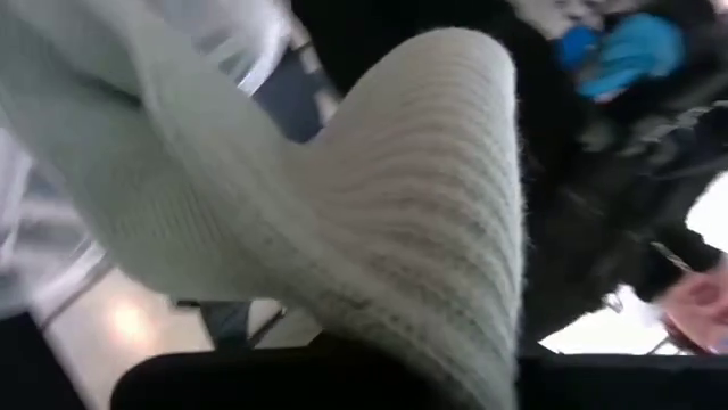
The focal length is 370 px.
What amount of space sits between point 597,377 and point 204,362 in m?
0.038

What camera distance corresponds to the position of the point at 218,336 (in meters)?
0.439

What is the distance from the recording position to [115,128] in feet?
0.288

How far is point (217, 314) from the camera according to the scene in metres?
0.424

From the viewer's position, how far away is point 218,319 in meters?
0.427

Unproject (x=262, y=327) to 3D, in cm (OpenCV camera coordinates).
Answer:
(-12.6, 14.3, 44.3)

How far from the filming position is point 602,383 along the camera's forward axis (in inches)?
1.38

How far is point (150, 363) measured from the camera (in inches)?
1.37

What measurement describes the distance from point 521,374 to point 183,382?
3.5 cm

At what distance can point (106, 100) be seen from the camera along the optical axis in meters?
0.088

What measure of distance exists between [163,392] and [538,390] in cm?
3.7

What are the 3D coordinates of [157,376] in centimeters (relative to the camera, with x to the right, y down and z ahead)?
(-2.1, 1.6, 3.6)

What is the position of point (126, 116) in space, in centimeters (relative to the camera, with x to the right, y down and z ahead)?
(-5.8, -2.2, 8.7)

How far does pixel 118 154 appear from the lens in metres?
0.087

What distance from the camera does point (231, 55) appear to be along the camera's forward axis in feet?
0.498
